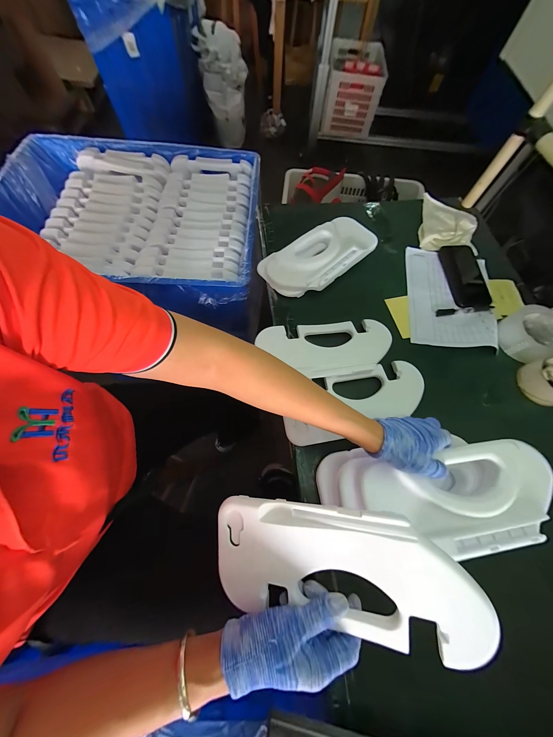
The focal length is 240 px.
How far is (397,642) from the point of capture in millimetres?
223

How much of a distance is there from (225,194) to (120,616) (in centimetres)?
95.5

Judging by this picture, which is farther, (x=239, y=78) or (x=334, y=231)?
(x=239, y=78)

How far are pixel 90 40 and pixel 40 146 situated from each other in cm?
144.2

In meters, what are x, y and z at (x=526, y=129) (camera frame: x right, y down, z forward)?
(0.523, -0.501, 0.504)

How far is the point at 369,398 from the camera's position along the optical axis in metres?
0.433

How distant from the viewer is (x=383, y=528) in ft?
0.777

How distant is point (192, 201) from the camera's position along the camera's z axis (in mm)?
709

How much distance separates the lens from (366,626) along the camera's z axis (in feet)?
0.768

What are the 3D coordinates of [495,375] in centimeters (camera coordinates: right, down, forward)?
(43.8, 1.4, 48.2)

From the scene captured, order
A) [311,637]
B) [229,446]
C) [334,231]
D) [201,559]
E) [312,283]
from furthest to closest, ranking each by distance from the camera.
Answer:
[229,446] → [334,231] → [312,283] → [201,559] → [311,637]

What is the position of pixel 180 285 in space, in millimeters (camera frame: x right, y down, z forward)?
(-221, -191, 552)

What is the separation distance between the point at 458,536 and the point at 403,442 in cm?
12.8

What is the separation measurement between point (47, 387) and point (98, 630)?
37.6cm

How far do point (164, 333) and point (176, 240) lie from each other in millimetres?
542

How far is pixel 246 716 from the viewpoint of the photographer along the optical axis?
0.305m

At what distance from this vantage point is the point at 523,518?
299mm

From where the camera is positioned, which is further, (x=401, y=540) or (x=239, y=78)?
(x=239, y=78)

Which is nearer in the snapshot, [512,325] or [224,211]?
[512,325]

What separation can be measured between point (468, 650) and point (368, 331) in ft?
1.369

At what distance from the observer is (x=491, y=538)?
29.2 cm

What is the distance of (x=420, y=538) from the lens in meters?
0.225

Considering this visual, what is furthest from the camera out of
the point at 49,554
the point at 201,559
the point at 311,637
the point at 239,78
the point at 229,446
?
the point at 239,78
